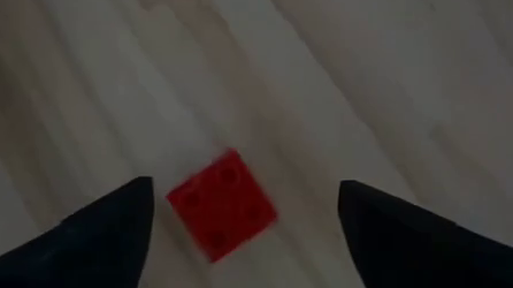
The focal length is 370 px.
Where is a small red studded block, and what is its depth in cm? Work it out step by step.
Pixel: (220, 204)
Endpoints: (199, 172), (247, 241)
Apparent size = sqrt((247 - 199)^2 + (241 - 172)^2) = 84 px
Actual size: about 3.2 cm
Depth = focal length * actual size / apparent size = 370 * 3.2 / 84 = 14.1 cm
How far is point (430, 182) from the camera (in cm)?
15.4
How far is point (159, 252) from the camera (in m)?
0.16
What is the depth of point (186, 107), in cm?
16.1
